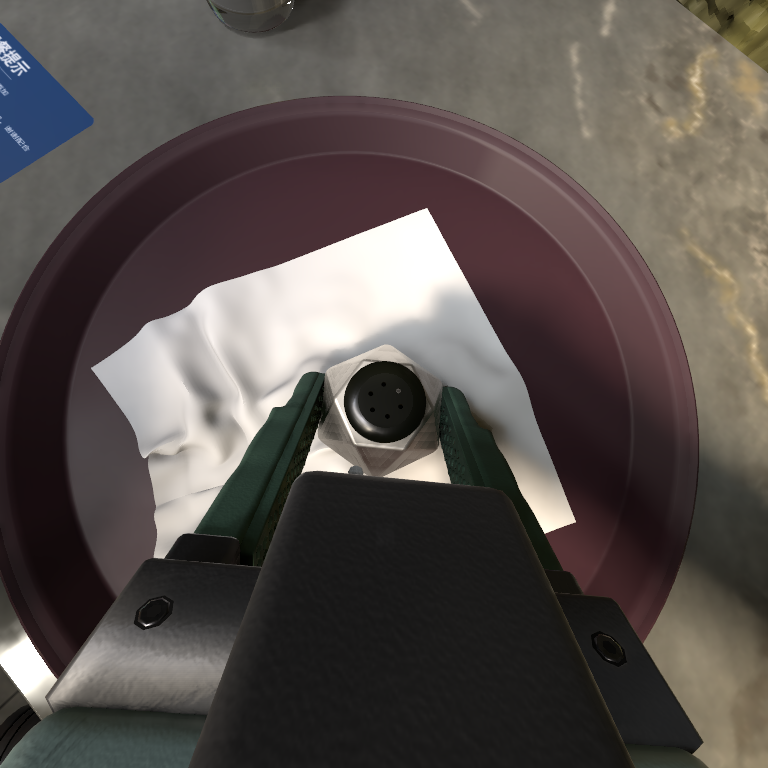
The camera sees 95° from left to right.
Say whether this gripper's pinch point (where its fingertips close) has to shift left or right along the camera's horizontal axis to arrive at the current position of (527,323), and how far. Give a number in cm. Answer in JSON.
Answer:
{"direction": "right", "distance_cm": 8.6}

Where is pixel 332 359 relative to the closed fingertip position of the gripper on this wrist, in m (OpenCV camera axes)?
(-0.027, -0.019, 0.022)

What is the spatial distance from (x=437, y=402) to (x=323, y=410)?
4.9cm

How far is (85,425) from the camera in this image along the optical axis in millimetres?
180

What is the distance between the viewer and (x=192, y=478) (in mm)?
177

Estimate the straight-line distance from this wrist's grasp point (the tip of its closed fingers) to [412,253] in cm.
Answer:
9.4

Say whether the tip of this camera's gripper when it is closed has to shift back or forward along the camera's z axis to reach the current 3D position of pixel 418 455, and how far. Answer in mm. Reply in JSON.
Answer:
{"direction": "back", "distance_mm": 20}

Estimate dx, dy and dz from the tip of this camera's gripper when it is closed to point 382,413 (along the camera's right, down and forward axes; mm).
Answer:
(0, 5, -40)

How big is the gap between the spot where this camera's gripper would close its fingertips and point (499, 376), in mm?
68

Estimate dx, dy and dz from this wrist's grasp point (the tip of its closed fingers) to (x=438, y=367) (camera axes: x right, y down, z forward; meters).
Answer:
(0.030, -0.014, 0.019)

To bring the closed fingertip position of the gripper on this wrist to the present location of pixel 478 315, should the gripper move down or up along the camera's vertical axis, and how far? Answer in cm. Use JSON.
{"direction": "up", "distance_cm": 4.5}

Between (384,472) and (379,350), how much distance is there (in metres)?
0.052

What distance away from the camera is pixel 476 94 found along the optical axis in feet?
0.794

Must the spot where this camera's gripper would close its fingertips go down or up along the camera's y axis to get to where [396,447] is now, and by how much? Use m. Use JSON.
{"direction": "down", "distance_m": 0.019}

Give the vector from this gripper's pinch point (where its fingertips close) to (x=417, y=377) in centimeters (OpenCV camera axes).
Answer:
(1.4, -0.8, -3.5)

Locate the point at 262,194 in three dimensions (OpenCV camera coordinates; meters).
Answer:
(-0.073, -0.114, 0.212)

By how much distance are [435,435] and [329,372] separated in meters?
0.054

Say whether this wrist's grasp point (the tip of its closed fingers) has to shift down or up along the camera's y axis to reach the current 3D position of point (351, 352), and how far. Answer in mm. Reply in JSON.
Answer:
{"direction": "up", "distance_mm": 23}

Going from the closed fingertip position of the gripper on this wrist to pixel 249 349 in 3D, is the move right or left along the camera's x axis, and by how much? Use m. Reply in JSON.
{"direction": "left", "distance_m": 0.072}

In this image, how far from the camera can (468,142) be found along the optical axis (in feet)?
0.695
